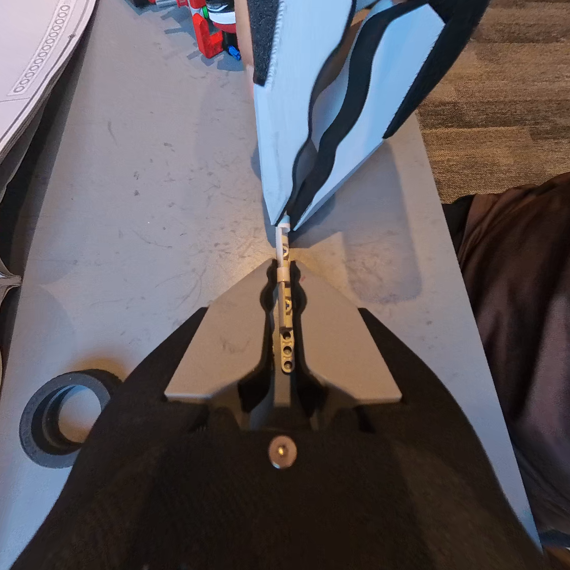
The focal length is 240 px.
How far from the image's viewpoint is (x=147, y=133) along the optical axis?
6.76 inches

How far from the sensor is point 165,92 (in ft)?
0.593

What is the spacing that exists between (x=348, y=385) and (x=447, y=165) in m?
1.280

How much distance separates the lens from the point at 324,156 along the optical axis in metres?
0.121

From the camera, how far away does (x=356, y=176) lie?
0.175m

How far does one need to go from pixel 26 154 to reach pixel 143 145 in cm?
7.6

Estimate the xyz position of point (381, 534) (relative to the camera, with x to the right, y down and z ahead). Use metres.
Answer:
(0.016, 0.041, 0.040)

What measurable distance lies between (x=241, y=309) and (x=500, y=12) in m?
2.186

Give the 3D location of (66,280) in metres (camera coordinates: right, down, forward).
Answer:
(-0.132, -0.003, 0.144)

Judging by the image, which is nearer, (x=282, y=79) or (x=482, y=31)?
(x=282, y=79)

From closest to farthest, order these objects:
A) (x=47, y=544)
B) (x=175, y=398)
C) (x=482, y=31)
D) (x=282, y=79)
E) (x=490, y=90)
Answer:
1. (x=47, y=544)
2. (x=175, y=398)
3. (x=282, y=79)
4. (x=490, y=90)
5. (x=482, y=31)

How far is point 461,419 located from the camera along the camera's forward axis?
59mm

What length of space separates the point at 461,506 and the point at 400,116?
0.136 metres

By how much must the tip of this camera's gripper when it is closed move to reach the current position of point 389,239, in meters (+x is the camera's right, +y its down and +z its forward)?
(0.072, -0.016, 0.012)

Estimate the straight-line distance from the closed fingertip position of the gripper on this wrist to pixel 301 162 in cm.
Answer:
7.5

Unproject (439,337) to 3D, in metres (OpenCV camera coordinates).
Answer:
(0.097, 0.033, 0.150)

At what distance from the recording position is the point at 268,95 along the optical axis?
94 millimetres

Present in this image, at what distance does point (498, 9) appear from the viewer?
4.153 feet

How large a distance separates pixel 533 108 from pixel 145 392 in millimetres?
1813

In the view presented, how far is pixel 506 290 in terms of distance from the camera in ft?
0.658

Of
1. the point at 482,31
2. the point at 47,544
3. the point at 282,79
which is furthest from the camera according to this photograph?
the point at 482,31

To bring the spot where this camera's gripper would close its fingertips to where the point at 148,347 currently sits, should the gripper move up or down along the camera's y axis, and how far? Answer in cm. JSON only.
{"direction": "down", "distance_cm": 5.1}

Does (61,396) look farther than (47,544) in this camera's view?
Yes

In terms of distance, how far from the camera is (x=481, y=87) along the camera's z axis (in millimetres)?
1130

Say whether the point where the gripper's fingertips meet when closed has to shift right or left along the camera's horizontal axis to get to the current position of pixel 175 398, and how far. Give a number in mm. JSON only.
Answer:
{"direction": "left", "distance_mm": 29}

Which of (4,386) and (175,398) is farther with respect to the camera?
(4,386)

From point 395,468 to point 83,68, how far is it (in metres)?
0.297
